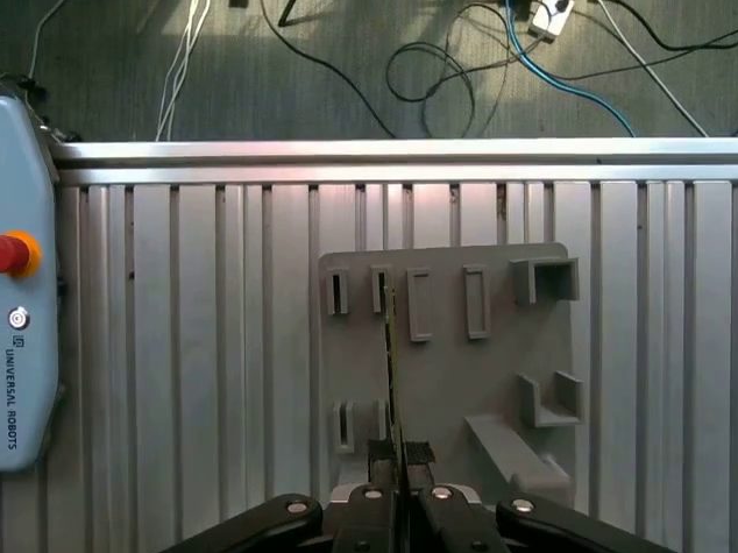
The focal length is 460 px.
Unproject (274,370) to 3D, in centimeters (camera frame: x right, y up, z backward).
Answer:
(-8.1, -8.0, -39.1)

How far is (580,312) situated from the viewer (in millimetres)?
387

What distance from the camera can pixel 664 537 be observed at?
38.5cm

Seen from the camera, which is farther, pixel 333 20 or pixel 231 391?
pixel 333 20

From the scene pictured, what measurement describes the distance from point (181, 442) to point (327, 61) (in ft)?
3.605

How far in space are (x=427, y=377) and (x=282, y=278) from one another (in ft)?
0.484

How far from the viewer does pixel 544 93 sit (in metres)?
1.217

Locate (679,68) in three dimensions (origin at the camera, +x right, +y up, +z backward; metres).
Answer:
(0.821, 0.552, -1.216)

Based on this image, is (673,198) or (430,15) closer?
(673,198)

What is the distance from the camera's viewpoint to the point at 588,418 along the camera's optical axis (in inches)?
15.23

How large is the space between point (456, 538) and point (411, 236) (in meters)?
0.315

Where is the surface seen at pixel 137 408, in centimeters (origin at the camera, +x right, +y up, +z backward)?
(-19.9, -11.3, -39.2)

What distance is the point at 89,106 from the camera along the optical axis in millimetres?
1243

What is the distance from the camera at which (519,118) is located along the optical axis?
1217 mm

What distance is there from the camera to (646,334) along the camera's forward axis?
38.7 cm

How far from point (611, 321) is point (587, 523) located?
329mm

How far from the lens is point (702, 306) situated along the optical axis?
1.267 feet

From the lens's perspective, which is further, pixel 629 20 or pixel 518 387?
pixel 629 20

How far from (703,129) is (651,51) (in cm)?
24.9

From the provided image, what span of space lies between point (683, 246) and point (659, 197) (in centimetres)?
4.6

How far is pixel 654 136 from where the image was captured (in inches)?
47.93
